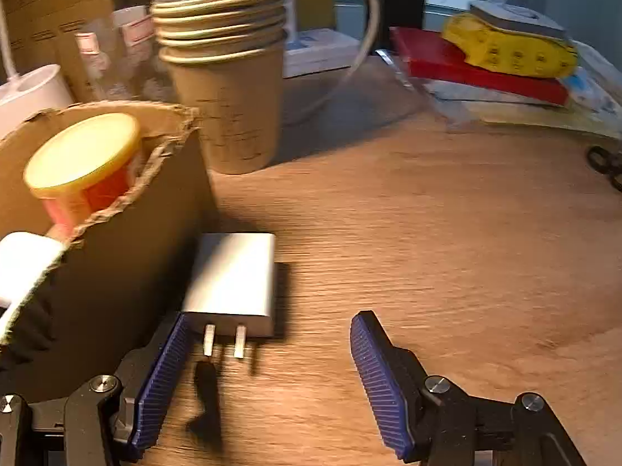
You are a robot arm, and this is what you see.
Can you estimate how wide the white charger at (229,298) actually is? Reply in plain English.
1.4in wide.
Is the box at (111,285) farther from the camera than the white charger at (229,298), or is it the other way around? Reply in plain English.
The white charger, it's more distant.
